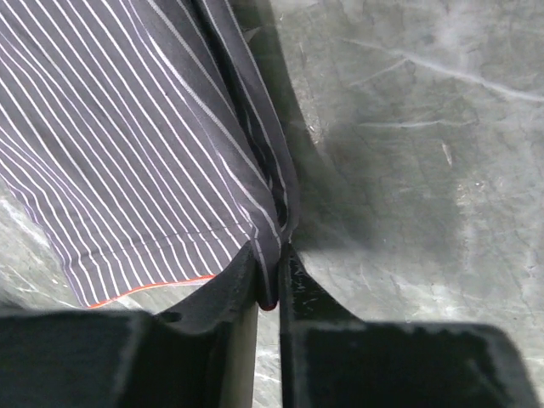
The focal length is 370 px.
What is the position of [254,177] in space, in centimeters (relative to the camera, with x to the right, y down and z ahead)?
(-0.6, -0.9, 13.0)

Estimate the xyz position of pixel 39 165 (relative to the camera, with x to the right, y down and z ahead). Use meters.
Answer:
(-0.116, -0.019, 0.187)

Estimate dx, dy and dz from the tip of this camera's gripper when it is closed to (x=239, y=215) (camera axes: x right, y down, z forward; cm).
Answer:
(-1.3, -1.4, 0.2)

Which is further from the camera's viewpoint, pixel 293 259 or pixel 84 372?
pixel 293 259

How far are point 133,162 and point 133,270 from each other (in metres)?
0.07

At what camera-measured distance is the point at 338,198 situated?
0.13 m

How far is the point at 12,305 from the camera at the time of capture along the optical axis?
0.33 meters

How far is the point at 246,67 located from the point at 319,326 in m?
0.10

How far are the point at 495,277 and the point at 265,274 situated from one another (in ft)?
0.26

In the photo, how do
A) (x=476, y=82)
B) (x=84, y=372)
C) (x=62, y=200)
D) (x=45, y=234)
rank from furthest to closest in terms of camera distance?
(x=45, y=234)
(x=62, y=200)
(x=476, y=82)
(x=84, y=372)

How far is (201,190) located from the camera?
153 millimetres

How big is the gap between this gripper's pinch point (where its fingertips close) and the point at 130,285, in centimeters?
10.8

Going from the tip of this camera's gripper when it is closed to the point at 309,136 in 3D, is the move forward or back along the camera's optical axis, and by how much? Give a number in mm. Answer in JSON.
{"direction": "back", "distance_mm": 26}

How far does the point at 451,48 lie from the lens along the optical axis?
0.09m

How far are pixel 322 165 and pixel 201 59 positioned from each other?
5.2 cm

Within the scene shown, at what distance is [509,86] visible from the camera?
93mm

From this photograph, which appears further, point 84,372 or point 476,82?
point 476,82

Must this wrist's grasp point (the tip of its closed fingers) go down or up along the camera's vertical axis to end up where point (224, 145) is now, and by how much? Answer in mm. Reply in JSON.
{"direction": "up", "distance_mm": 39}

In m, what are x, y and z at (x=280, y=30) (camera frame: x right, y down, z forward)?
(0.002, -0.052, 0.109)

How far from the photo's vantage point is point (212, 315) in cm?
7.5

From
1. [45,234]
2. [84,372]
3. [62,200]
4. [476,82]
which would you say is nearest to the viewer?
[84,372]

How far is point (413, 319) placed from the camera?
14.8 cm

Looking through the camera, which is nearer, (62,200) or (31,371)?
(31,371)

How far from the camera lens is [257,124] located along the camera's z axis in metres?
0.12

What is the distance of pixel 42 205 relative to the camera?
20.8cm

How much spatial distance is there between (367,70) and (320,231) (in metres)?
0.06

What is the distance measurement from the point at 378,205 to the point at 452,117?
3.8 centimetres
